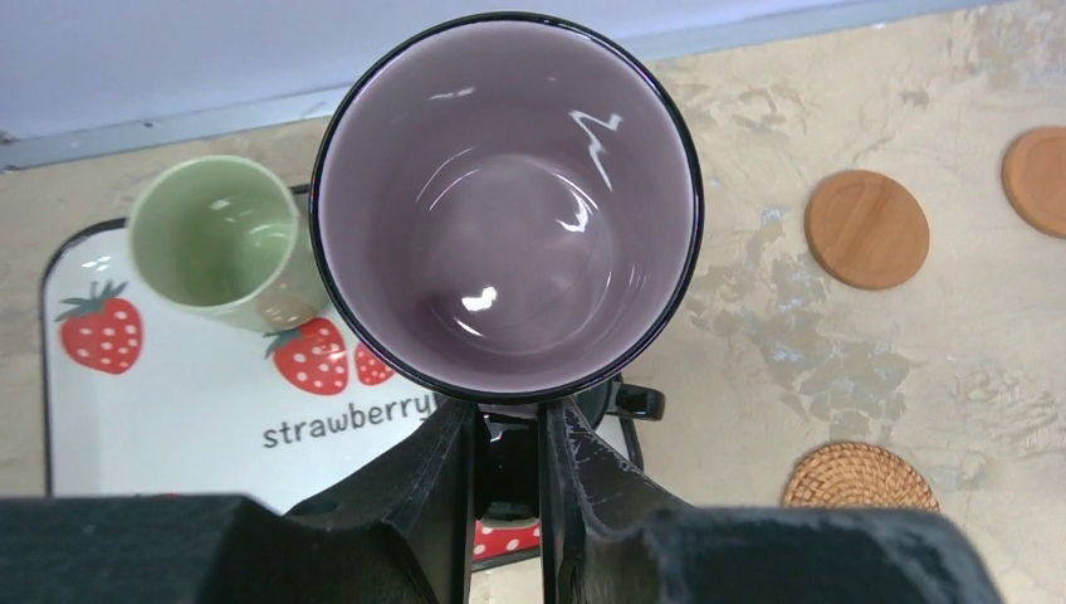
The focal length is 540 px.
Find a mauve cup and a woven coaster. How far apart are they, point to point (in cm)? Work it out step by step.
Mauve cup: pixel (508, 191), depth ≈ 15.9 cm
Woven coaster: pixel (849, 475), depth ≈ 35.1 cm
Difference in the image plane ≈ 25.5 cm
Depth difference = 35.1 - 15.9 = 19.2 cm
Total distance = √(difference in the image plane² + depth difference²) = √(25.5² + 19.2²) = 31.9 cm
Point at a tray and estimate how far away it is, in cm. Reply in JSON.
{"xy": [179, 415], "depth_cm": 34.4}
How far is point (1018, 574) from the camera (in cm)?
34.7
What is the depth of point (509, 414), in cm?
13.0
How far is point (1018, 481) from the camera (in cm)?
36.0
